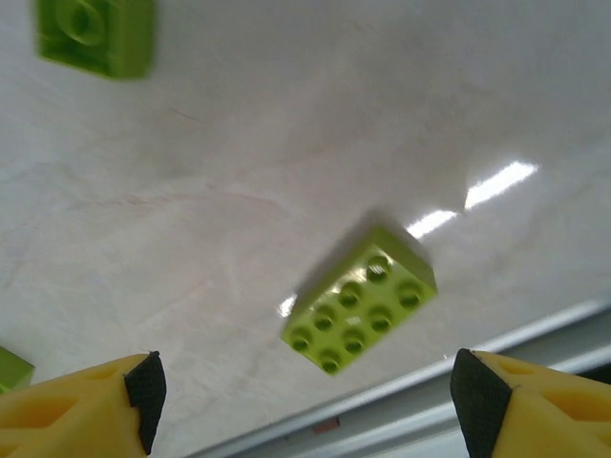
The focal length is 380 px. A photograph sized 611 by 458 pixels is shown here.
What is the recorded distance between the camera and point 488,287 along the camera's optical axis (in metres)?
0.156

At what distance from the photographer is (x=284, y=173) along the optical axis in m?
0.154

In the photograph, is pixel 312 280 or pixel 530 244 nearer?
pixel 530 244

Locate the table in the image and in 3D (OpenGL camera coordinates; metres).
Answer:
(238, 143), at (-0.026, 0.035, -0.153)

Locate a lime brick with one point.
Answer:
[360,298]

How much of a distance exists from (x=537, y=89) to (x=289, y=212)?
100mm

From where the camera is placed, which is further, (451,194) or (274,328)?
(274,328)

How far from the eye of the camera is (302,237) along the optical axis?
0.164 m

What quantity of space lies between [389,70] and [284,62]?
38 millimetres

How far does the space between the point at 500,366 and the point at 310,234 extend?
3.79 inches

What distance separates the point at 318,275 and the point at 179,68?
4.06 inches

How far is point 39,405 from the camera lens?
0.228ft

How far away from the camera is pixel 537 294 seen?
153 mm

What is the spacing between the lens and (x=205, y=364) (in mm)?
210

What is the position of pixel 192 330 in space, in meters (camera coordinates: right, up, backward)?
(-0.058, -0.054, -0.201)

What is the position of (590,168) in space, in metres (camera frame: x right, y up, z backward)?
(0.101, 0.022, -0.130)

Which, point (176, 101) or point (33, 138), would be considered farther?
point (33, 138)

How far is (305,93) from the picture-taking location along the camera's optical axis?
0.139 meters

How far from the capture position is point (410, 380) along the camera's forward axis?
18.5cm
